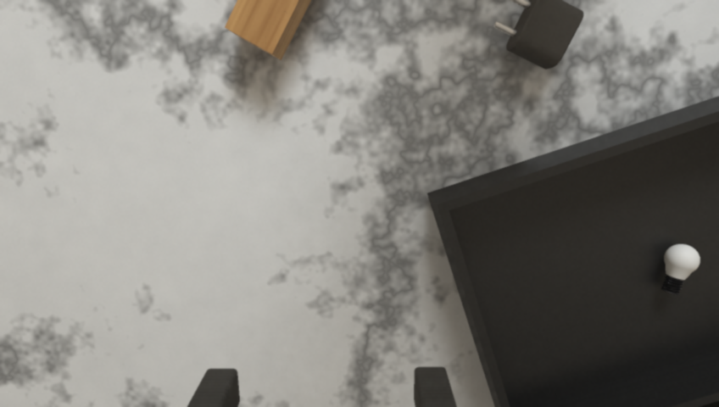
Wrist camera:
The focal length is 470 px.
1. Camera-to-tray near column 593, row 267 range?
13.7 inches
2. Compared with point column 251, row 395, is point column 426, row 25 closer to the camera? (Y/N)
Y
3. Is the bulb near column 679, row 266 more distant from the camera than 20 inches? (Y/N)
N
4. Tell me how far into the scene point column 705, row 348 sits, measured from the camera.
14.2 inches
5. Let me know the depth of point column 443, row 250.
13.8 inches
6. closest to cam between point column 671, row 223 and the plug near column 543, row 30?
the plug near column 543, row 30
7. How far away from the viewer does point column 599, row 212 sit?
13.4 inches
